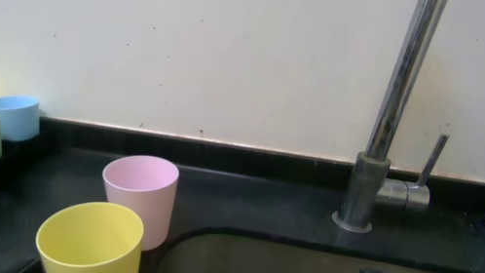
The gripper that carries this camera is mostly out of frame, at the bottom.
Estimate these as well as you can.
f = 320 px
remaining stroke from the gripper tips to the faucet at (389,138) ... 26.2 cm.
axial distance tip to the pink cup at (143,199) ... 17.7 cm.
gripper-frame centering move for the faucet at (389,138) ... 20.5 cm right; 6.4 cm down.
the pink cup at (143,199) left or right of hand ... Left.
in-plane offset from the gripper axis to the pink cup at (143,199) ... 5.8 cm left; 9.2 cm down.
